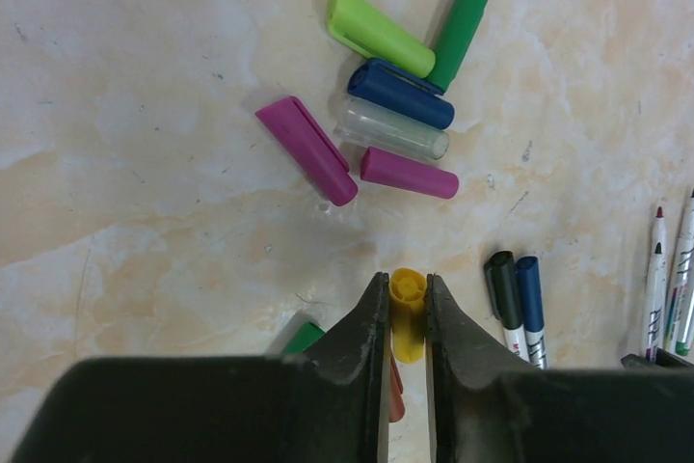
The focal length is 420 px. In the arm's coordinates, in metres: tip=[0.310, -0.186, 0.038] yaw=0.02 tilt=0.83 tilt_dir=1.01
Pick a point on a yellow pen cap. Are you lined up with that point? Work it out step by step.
Yellow pen cap: pixel (409, 304)
Spot straight below the gripper: (377, 268)
Gap right in the image ≈ -0.011 m (measured parallel to the ground, though from here the point appears right of the landing spot)
Gap up in the image ≈ 0.001 m
Image right, in the arm's axes = (cos(yaw), sin(yaw)) = (cos(0.02), sin(0.02)) = (1.000, 0.020)
Image up, in the arm's axes = (-sin(yaw), cos(yaw)) = (-0.020, 1.000)
Move = gap right * image right + gap up * image up = -0.011 * (1.000, 0.020) + 0.001 * (-0.020, 1.000) = (-0.011, 0.001) m
Goal = tip + move = (0.310, -0.186) + (-0.011, 0.001) = (0.299, -0.185) m
Length of the move = sqrt((-0.011)^2 + 0.001^2) = 0.011 m
Lined up (within 0.02 m)? 0.011 < 0.02, so yes
